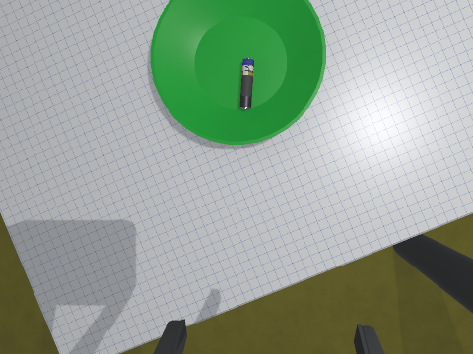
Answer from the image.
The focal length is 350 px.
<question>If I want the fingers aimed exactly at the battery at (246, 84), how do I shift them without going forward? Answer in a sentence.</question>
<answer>Go 24 millimeters to the left and 29 millimeters up.</answer>
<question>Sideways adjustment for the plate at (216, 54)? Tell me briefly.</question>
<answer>54 millimeters to the left, roughly.</answer>
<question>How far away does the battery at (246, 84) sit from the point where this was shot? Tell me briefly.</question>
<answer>About 309 millimeters from the camera.</answer>
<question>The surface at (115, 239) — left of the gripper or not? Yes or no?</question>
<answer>yes</answer>
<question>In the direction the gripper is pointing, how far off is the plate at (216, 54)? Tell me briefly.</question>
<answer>258 millimeters or so.</answer>
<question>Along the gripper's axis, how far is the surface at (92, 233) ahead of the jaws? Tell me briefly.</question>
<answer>Estimated 191 millimeters.</answer>
